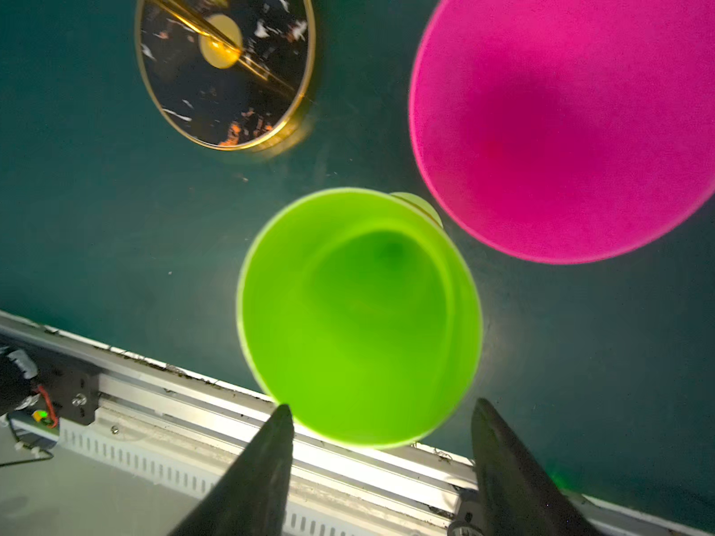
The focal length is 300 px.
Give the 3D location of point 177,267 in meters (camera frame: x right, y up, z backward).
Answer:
(-0.181, 0.002, -0.317)

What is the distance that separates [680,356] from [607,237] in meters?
0.249

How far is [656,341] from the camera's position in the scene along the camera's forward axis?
0.747 ft

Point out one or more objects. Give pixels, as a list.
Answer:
- pink glass (590,129)

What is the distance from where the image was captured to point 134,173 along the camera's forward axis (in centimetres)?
30.4

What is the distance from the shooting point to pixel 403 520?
318mm

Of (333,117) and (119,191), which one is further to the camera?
(119,191)

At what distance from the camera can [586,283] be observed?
0.754 feet

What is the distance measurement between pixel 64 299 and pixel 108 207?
0.412 feet

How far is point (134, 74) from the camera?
0.280m

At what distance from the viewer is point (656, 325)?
0.225 m

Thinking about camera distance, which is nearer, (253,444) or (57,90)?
(253,444)

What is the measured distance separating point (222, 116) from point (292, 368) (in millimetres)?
218

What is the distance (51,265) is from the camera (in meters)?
0.356

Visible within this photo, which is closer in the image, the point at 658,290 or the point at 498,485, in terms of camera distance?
the point at 498,485

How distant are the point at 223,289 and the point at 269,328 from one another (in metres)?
0.215

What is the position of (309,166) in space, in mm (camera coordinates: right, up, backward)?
(-41, 84, -261)

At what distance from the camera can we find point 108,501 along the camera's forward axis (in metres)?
0.414
